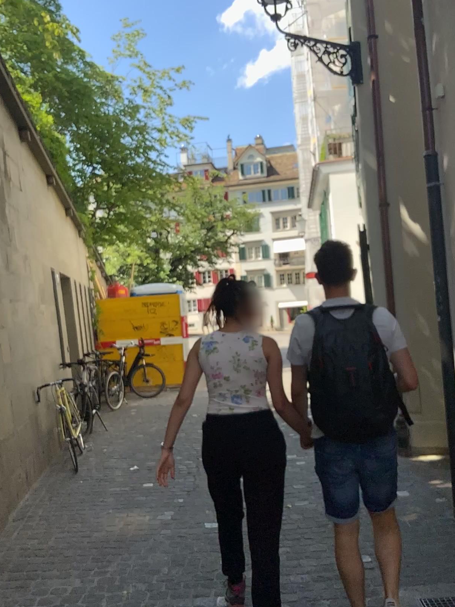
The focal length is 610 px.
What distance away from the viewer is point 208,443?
2.82m

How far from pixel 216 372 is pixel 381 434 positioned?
77 centimetres

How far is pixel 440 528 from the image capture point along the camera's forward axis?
4017 millimetres

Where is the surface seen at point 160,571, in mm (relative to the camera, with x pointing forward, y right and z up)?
(3633, -399, -1587)

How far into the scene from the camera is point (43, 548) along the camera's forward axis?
416 cm

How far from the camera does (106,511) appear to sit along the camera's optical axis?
4.90m

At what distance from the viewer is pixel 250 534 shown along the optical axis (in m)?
2.73

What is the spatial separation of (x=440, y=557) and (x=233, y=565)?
138 centimetres

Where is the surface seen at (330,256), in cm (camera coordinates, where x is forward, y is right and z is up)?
(270, 46, 21)

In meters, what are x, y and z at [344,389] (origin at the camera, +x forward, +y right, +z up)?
(2.38, 0.46, -0.33)

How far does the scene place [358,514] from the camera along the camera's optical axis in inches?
110

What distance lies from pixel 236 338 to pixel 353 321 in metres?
0.56

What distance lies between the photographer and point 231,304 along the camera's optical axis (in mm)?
2830

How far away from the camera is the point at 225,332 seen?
284 centimetres

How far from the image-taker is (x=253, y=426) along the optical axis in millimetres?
2759
